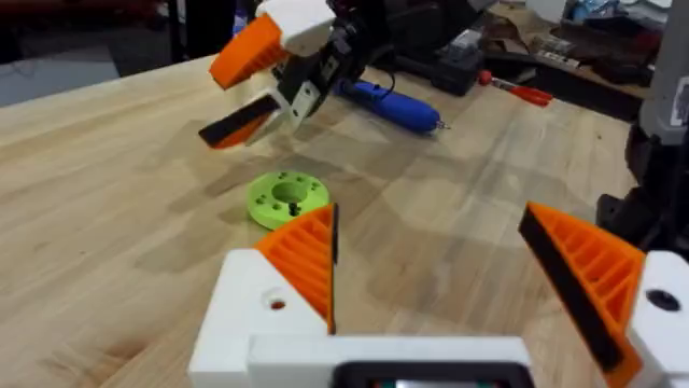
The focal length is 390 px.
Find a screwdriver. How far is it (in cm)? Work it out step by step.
Location: (395, 104)
Edges: (386, 118), (398, 94)
Size in pixels = sqrt((398 - 386)**2 + (118 - 94)**2) = 27 px
Actual size ~ 4.2 cm
Distance from the camera = focal length * actual size / size in pixels = 390 * 4.2 / 27 = 60.7 cm
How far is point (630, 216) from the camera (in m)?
0.431
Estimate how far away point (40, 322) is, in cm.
28.6
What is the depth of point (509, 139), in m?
0.675
